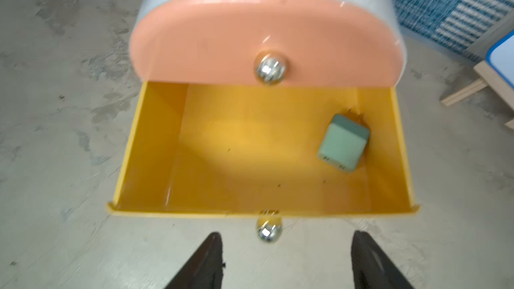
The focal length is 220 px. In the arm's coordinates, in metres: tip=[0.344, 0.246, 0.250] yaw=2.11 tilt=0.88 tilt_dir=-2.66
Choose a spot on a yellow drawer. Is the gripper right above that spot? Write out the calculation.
Yellow drawer: at (220, 156)
Spot straight below the gripper: (277, 231)
Gap right in the picture ≈ -0.066 m
Gap up in the picture ≈ 0.071 m
Picture right, in the arm's axes = (cos(yaw), sin(yaw)) = (cos(2.11), sin(2.11)) = (-0.513, 0.858)
Picture up, in the arm's axes = (-sin(yaw), cos(yaw)) = (-0.858, -0.513)
Move = gap right × picture right + gap up × picture up = -0.066 × (-0.513, 0.858) + 0.071 × (-0.858, -0.513) = (-0.027, -0.093) m
New position = tip + move = (0.344, 0.246) + (-0.027, -0.093) = (0.317, 0.153) m
Length of the move = √((-0.027)² + (-0.093)²) = 0.097 m
Lined up (within 0.02 m)? 0.097 ≥ 0.02, so no
